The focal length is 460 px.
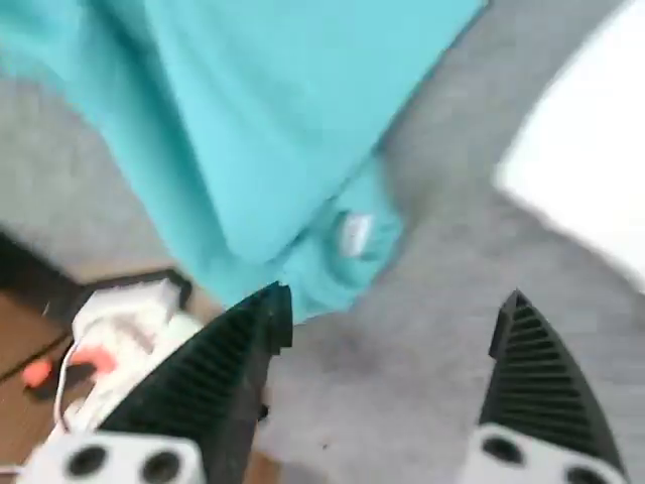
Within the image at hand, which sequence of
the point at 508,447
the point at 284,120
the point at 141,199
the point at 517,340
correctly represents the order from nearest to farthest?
the point at 508,447
the point at 517,340
the point at 284,120
the point at 141,199

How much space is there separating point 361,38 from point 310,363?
0.171m

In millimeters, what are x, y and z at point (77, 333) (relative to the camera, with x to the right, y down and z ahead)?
(-128, 52, 246)

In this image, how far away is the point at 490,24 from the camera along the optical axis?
14.9 centimetres

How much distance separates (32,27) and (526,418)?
0.190m

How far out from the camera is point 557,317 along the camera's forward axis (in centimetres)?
21.3

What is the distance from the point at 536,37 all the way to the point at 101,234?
0.661 feet

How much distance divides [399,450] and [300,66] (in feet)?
0.785

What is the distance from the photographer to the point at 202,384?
93mm

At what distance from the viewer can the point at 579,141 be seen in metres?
0.145

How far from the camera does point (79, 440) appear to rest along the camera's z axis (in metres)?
0.074

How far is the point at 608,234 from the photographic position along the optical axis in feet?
0.509

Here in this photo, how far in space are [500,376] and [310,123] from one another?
11.3 cm

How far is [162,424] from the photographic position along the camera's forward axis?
0.082 m

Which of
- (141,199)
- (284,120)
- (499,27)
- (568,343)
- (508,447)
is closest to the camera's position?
(508,447)

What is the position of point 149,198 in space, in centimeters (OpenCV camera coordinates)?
(-7.1, -1.6, 19.4)

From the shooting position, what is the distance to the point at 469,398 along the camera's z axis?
253 millimetres

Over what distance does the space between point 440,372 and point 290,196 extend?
0.429ft

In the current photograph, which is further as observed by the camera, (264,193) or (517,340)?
(264,193)

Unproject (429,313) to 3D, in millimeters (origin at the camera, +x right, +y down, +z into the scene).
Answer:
(55, 37, 222)

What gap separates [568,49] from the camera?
0.490 feet

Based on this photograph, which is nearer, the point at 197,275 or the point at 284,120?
the point at 284,120

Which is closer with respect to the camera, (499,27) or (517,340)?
(517,340)
